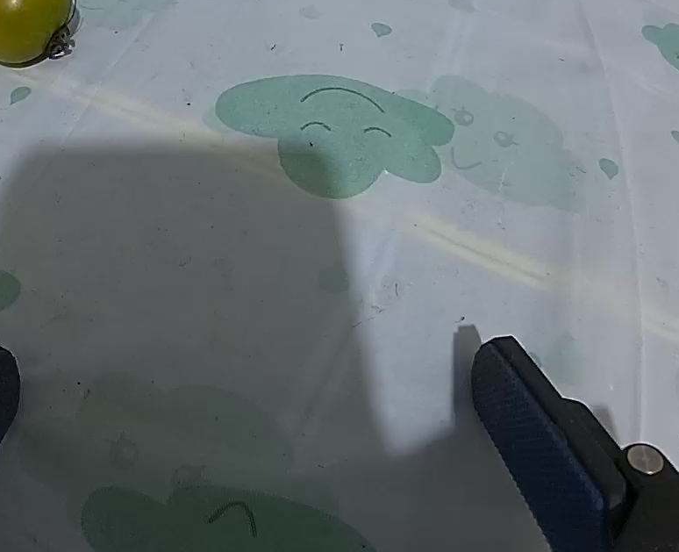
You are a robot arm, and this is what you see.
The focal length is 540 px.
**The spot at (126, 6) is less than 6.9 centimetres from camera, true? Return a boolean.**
False

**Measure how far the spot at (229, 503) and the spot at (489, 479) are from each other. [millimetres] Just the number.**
55

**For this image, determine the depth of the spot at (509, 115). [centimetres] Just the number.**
16.3

